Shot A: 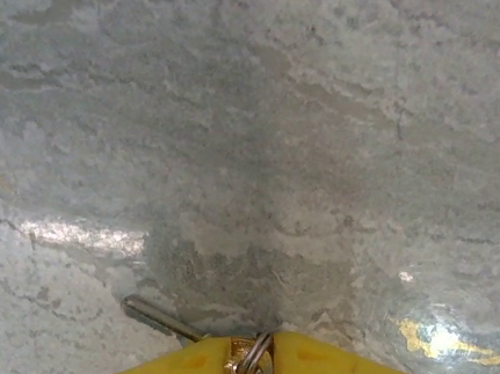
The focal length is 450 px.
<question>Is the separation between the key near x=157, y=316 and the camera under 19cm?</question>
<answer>yes</answer>
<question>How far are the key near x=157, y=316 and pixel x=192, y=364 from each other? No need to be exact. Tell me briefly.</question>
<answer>Approximately 2cm.</answer>
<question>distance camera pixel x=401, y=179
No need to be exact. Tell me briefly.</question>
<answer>It's 8cm away.</answer>
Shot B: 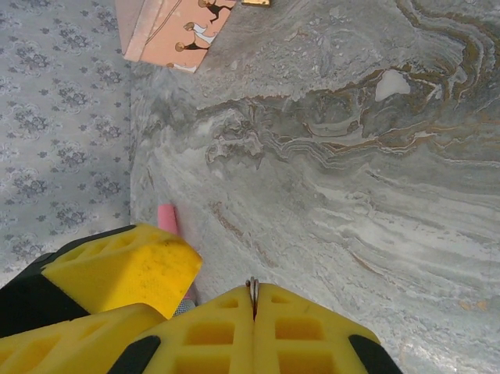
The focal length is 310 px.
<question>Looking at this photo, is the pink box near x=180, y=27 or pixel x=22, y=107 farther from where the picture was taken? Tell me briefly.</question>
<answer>Pixel x=22, y=107 is deeper.</answer>
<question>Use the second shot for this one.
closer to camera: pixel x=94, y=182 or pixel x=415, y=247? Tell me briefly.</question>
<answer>The closer one is pixel x=415, y=247.</answer>
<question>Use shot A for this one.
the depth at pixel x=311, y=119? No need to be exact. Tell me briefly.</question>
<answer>Around 8cm.</answer>
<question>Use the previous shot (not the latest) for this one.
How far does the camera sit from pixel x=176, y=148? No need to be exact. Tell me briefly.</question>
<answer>The depth is 8cm.</answer>
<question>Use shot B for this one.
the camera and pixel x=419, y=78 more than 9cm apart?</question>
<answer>yes</answer>
